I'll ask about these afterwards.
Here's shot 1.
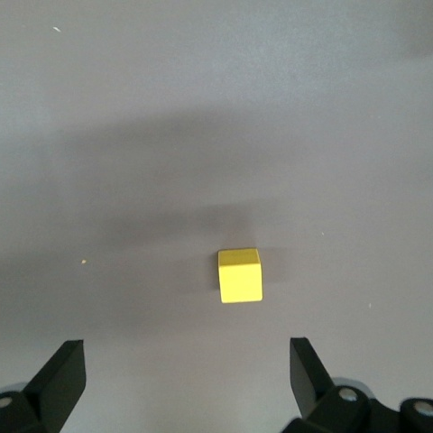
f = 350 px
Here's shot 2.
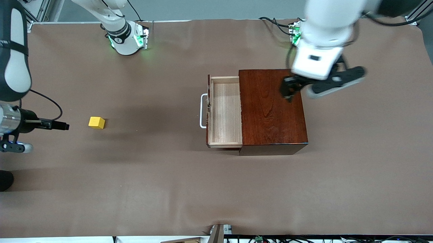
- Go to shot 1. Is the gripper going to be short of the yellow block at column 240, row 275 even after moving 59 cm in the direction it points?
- No.
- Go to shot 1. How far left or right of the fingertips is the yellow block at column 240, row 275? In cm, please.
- 4.8 cm to the right.
